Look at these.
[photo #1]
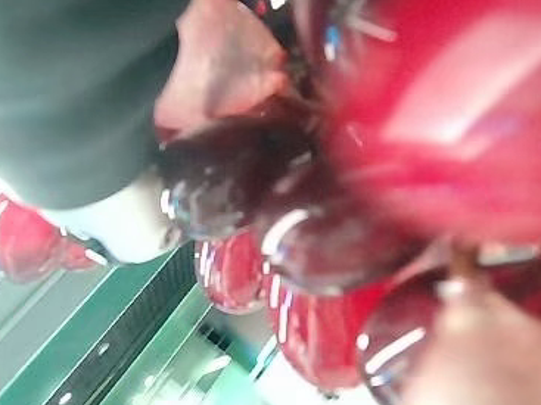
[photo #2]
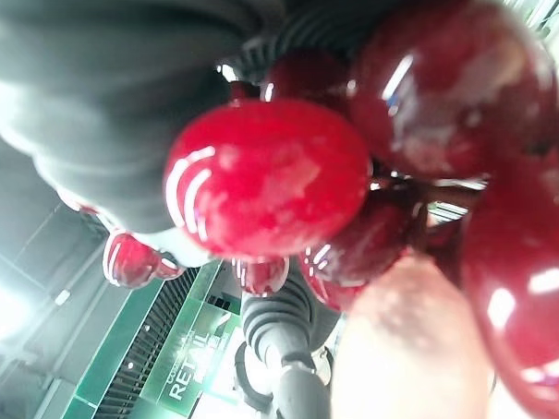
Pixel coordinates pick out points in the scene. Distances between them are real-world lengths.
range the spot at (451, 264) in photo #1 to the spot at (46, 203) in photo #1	61 millimeters
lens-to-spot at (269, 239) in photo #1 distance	66 millimeters
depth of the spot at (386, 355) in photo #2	60 millimeters
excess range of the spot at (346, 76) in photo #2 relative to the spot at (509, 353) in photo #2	23 millimeters
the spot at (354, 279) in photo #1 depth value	64 millimeters
